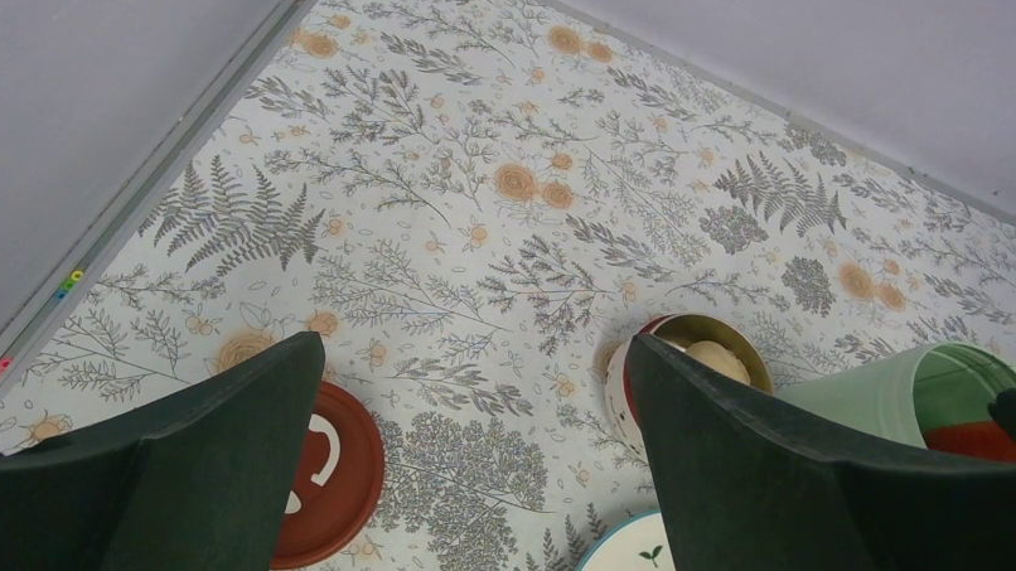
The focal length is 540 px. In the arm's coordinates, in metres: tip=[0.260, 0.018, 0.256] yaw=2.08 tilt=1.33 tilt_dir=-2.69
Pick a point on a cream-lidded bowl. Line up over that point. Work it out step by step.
Cream-lidded bowl: pixel (687, 328)
Spot straight below the gripper: (400, 458)
Gap right in the image ≈ 0.206 m
Gap up in the image ≈ 0.094 m
Image right, in the arm's axes = (cos(yaw), sin(yaw)) = (cos(2.08), sin(2.08)) = (-0.487, 0.873)
Image up, in the arm's axes = (-sin(yaw), cos(yaw)) = (-0.873, -0.487)
Move = gap right × image right + gap up × image up = 0.206 × (-0.487, 0.873) + 0.094 × (-0.873, -0.487) = (-0.182, 0.134) m
New position = tip + move = (0.260, 0.018) + (-0.182, 0.134) = (0.078, 0.152) m
Length of the move = √((-0.182)² + 0.134²) = 0.226 m
Lined up already (within 0.02 m)? 0.226 ≥ 0.02, so no
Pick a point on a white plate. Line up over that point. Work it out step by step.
White plate: pixel (632, 548)
Spot straight below the gripper: (400, 458)
Gap right in the image ≈ 0.161 m
Gap up in the image ≈ -0.057 m
Image right, in the arm's axes = (cos(yaw), sin(yaw)) = (cos(2.08), sin(2.08)) = (-0.487, 0.873)
Image up, in the arm's axes = (-sin(yaw), cos(yaw)) = (-0.873, -0.487)
Move = gap right × image right + gap up × image up = 0.161 × (-0.487, 0.873) + (-0.057) × (-0.873, -0.487) = (-0.029, 0.168) m
New position = tip + move = (0.260, 0.018) + (-0.029, 0.168) = (0.231, 0.186) m
Length of the move = √((-0.029)² + 0.168²) = 0.170 m
Lined up already (within 0.02 m)? 0.170 ≥ 0.02, so no
